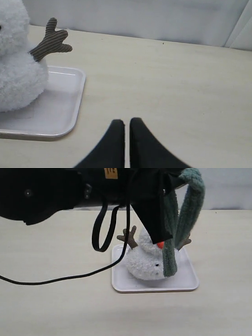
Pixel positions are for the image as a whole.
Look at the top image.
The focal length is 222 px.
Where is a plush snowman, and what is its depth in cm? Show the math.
Position in the image: (3, 69)
Edge pixels: (23, 3), (23, 107)
Size in pixels = 107 - 3 = 104 px
Actual size: about 15.9 cm
Distance from the camera = focal length * actual size / size in pixels = 222 * 15.9 / 104 = 33.9 cm
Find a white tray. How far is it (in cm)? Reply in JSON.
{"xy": [62, 116], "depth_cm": 38.4}
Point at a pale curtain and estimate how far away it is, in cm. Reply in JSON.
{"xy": [155, 10], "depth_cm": 65.9}
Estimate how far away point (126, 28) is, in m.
0.695
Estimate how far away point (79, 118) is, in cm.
38.5
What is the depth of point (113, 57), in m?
0.583
